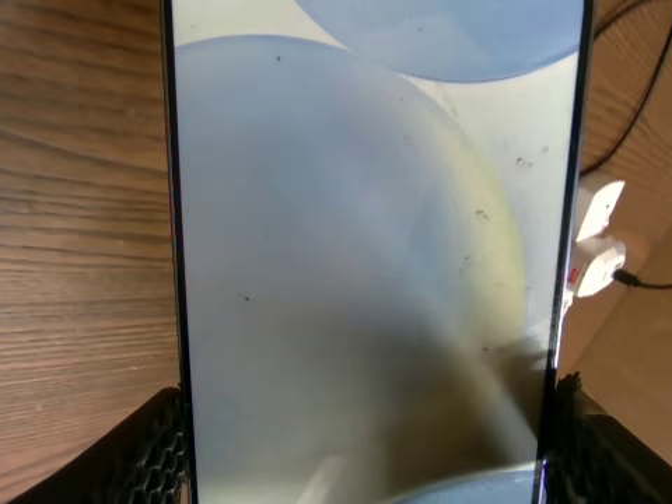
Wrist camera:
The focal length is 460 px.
Say the depth of point (24, 305). Give it in m.
Answer: About 0.187 m
How far off is point (56, 343) from point (653, 255)? Give it in m.
Answer: About 0.820 m
What's the range from the camera to point (535, 157)? Give it in m.
Answer: About 0.081 m
For this image, determine the depth of point (382, 185). Give it in m.
Answer: About 0.082 m
Okay, point (653, 255) versus point (507, 275): which one's closer to the camera?
Answer: Point (507, 275)
For my depth test, please say which of point (161, 419) and point (56, 343) is the farther object.
Answer: Point (56, 343)
Could you tell me how far apart point (535, 157) and point (382, 185) really are? Give it in m.
Answer: About 0.028 m
